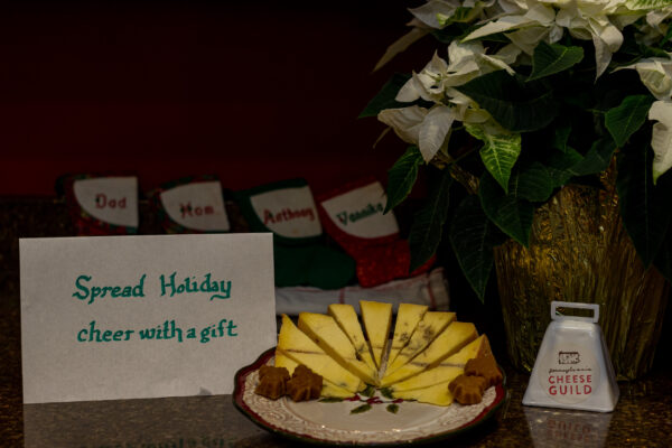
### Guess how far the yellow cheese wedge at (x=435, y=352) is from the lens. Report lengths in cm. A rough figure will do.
approx. 90 cm

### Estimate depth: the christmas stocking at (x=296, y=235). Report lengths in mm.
approx. 1331 mm

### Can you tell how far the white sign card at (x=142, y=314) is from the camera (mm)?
approx. 898 mm

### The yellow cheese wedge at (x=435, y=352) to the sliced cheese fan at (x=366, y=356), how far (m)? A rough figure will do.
approx. 0.05 m

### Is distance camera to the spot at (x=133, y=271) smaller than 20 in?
no

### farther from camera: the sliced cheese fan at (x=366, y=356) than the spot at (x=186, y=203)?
no

